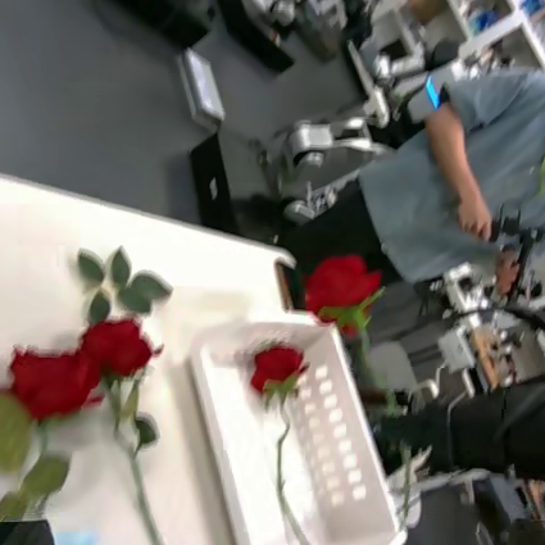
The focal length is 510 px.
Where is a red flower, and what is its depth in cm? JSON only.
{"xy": [118, 346], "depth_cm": 51.5}
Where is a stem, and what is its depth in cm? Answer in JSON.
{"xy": [287, 512], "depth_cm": 72.5}
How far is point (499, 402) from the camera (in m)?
0.46
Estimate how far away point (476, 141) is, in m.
1.32
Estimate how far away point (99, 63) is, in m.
2.10
